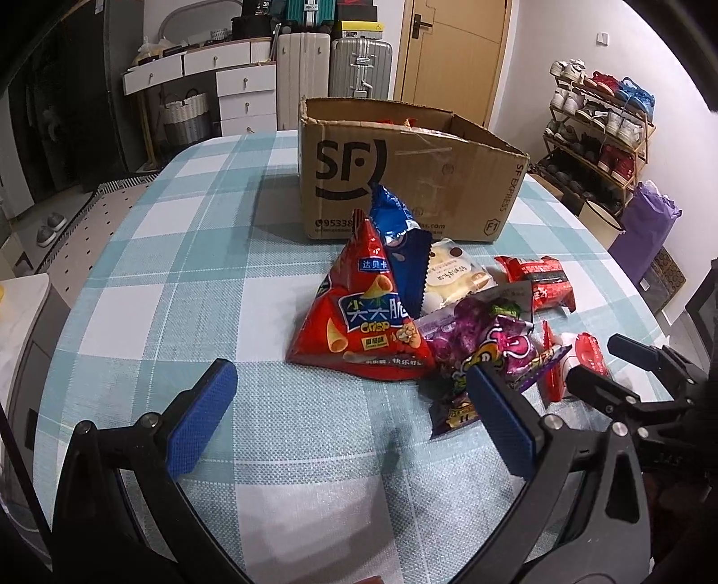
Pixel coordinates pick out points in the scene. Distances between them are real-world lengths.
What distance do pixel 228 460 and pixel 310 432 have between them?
0.049 meters

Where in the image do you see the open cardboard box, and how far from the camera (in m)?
(404, 179), 0.202 m

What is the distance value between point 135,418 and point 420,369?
18.1 centimetres

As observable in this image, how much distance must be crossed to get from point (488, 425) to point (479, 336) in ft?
0.202

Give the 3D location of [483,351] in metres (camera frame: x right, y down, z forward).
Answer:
(0.066, 0.034, 0.125)

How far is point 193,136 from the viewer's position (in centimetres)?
132.6

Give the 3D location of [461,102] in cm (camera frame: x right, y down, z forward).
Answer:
(94.1, -154.2, 187.7)

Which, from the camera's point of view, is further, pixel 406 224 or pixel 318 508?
pixel 406 224

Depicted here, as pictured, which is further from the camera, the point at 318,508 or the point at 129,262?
the point at 129,262

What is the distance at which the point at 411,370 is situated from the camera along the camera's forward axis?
0.494 ft

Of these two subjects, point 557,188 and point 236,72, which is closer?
point 236,72

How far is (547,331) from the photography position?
16.9cm

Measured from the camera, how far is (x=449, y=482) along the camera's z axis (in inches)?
4.51

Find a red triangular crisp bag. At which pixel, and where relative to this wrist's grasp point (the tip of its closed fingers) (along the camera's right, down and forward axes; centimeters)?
(359,318), offset (0.4, -1.6, 1.4)

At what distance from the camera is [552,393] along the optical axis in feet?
0.470

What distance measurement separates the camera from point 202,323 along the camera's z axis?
175mm

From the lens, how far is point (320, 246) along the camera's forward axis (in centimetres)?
24.0

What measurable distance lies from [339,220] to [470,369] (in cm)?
15.9

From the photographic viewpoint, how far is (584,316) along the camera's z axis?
203 millimetres
